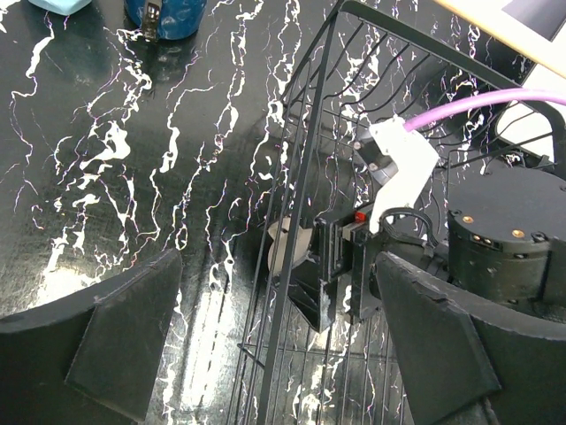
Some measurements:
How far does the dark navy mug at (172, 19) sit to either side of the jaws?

Approximately 0.114 meters to the left.

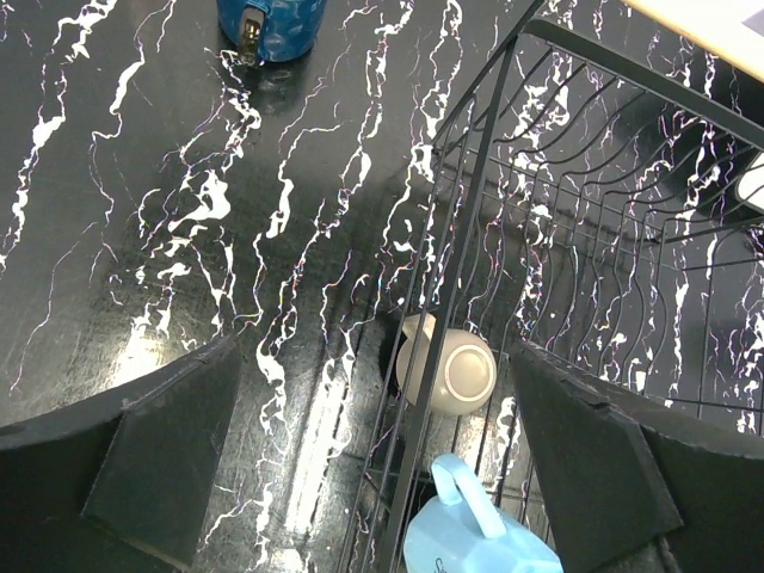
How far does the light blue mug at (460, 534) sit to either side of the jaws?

Approximately 0.052 meters to the right.

